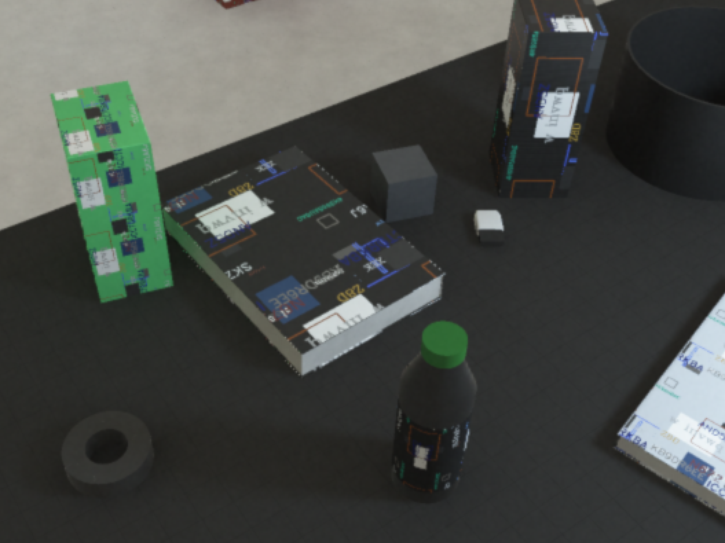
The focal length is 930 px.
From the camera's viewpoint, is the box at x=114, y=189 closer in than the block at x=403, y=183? yes
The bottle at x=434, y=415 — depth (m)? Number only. 0.62
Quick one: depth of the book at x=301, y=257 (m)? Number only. 0.84
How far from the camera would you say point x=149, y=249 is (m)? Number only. 0.81
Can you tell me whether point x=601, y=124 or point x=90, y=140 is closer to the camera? point x=90, y=140
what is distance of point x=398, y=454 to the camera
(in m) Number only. 0.68
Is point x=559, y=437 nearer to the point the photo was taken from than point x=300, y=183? yes
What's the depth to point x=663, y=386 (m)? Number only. 0.76
